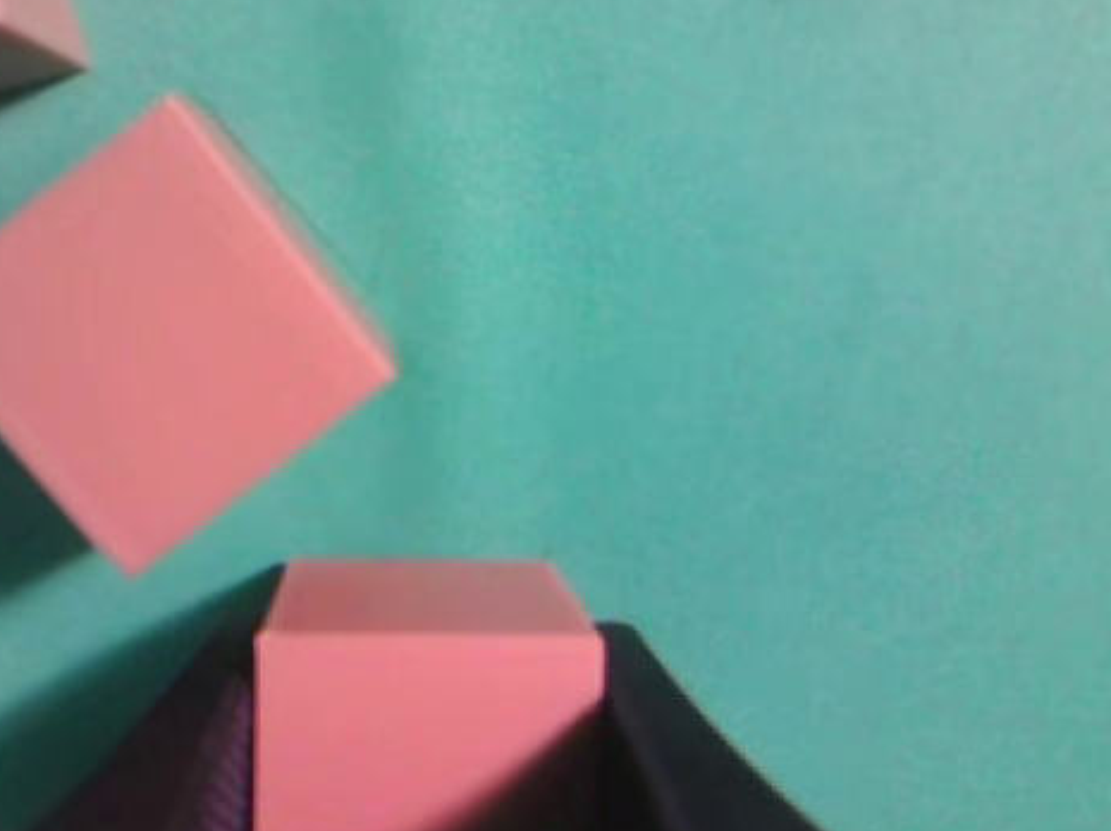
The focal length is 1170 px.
(1) Is the pink cube at (149, 330) more than 0.5 inches in width? (Y/N)
Solution: Y.
(2) i need the depth for the pink cube at (149, 330)
No need to be exact.
Solution: 4 inches.
